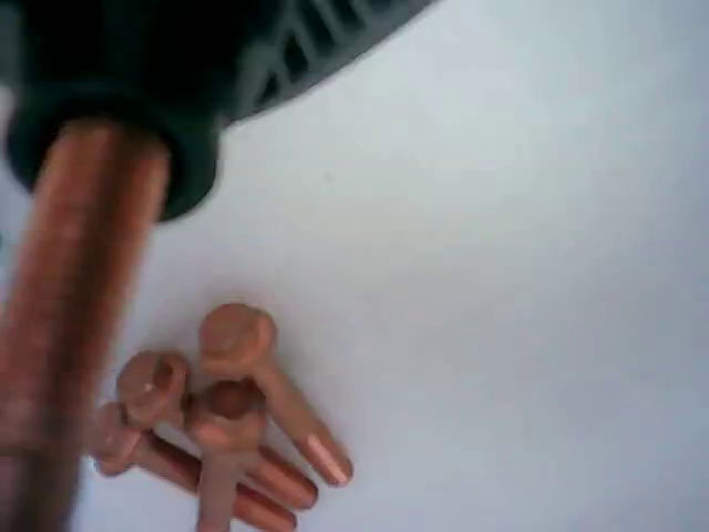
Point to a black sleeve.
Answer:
[194,166]

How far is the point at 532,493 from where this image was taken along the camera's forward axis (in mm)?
196

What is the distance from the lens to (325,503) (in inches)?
7.94

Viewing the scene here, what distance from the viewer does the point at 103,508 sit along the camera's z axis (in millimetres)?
212

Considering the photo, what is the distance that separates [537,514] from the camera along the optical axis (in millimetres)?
193
